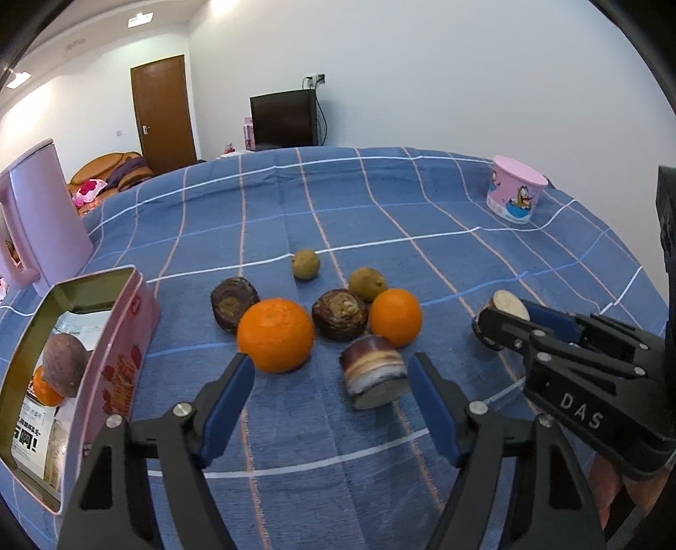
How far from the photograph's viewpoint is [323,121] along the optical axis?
4.638 ft

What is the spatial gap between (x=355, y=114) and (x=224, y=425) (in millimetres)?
1572

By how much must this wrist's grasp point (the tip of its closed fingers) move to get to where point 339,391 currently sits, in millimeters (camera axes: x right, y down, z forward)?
(6, 26, 14)

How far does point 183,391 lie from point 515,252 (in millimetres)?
363

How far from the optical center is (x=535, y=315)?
13.2 cm

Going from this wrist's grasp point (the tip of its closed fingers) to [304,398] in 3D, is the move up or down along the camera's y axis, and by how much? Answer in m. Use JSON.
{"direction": "down", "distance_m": 0.029}

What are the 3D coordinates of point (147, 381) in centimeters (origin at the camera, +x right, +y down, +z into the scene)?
(-13.1, 6.6, 14.3)

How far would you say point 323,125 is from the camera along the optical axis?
4.705 ft

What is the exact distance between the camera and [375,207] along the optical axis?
1.076 feet

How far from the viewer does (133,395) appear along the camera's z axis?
0.430 feet

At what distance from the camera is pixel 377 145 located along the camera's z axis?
1.252 metres

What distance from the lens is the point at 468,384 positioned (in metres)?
0.143

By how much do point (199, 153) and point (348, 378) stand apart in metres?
4.539

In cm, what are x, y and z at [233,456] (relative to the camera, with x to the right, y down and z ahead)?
(-5.3, 9.1, 11.2)

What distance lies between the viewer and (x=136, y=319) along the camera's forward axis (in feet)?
0.503

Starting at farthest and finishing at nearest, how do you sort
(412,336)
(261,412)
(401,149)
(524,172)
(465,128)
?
(465,128) > (401,149) > (524,172) > (412,336) > (261,412)

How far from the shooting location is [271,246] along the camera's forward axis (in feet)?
0.856

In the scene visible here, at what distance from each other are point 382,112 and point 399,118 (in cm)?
10.7

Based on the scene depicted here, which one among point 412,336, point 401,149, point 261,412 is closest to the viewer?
point 261,412

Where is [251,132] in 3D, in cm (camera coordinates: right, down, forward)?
(-68.7, -136.2, 187.8)

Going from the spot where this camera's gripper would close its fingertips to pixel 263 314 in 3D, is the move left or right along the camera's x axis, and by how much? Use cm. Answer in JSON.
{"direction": "left", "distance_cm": 3.9}

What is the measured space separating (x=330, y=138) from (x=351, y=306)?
1.619 m

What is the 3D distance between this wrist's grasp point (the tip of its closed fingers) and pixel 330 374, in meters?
0.030

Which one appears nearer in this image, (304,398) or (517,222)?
(304,398)

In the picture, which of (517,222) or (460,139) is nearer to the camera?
(517,222)

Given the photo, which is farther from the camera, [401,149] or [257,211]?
[401,149]

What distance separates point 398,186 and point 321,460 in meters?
0.361
